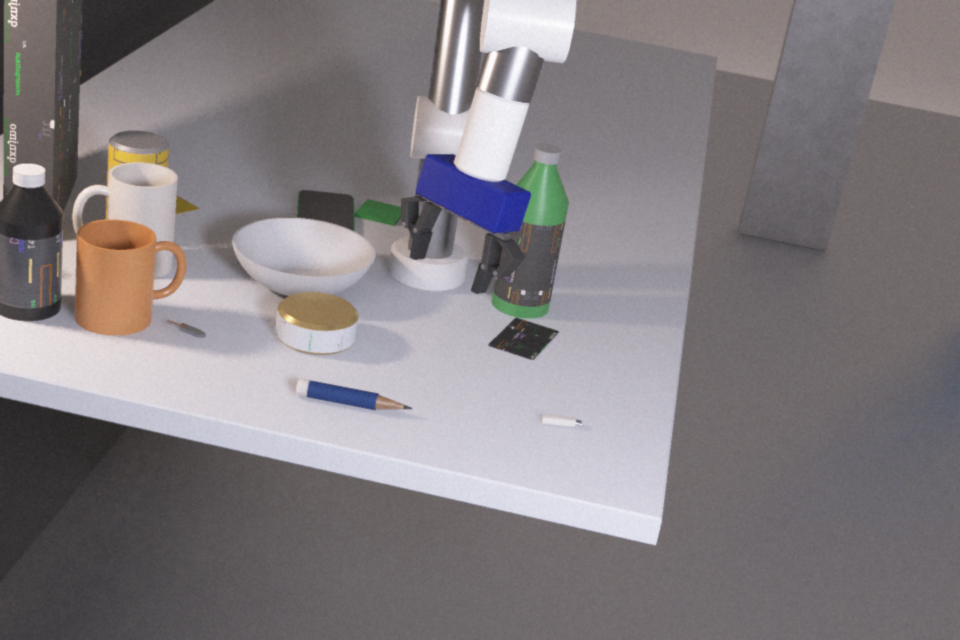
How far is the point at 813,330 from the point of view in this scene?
3.748m

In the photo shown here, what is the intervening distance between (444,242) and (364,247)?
9.2 centimetres

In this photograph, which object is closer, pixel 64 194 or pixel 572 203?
pixel 64 194

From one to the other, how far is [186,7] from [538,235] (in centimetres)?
130.9

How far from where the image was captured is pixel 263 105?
218.3 centimetres

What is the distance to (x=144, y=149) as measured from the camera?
1.619 m

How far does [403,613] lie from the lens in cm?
245.9

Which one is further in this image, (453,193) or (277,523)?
(277,523)

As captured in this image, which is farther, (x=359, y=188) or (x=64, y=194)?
(x=359, y=188)

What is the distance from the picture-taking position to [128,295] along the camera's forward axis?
1.465 m

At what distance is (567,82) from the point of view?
253.0cm

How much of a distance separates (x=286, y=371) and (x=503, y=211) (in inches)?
11.97

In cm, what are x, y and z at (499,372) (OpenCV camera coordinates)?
(2.1, 5.5, 153.3)

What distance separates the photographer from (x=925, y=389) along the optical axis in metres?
3.535

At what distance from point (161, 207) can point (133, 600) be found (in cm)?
102.0

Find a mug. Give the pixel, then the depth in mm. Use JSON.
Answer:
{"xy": [119, 276], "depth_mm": 1452}

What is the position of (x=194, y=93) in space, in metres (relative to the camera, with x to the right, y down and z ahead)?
(-0.428, -0.340, 2.185)

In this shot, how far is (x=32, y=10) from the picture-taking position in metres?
1.533

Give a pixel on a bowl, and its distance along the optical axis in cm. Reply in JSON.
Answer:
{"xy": [302, 255], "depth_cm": 169.4}
